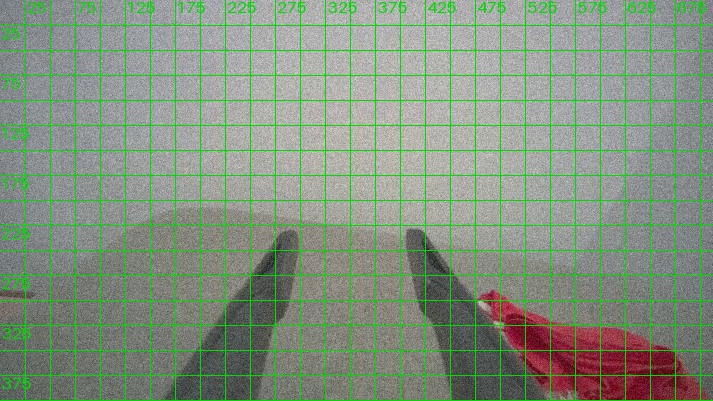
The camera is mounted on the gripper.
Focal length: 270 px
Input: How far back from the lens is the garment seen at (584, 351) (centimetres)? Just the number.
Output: 22.7
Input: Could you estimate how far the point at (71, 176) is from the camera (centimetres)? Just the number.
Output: 60.5
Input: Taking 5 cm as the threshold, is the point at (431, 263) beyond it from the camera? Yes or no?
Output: yes
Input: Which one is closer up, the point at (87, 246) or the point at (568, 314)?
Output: point at (568, 314)
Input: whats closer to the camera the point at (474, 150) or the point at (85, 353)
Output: point at (85, 353)
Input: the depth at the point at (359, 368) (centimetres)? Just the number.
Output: 23.9
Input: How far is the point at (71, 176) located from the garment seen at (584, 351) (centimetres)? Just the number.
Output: 95.1
